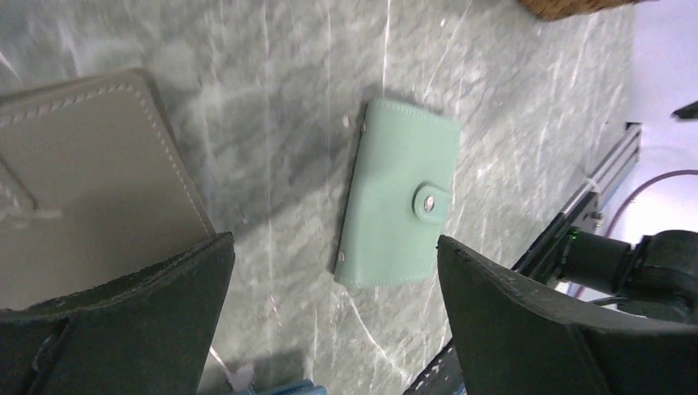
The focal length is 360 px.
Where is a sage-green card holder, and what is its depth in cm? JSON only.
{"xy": [408, 144], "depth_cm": 20.2}
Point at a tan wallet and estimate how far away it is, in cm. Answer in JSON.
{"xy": [103, 214], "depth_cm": 11.4}
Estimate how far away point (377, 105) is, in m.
0.196
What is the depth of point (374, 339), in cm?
24.8
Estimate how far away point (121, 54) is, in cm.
12.5
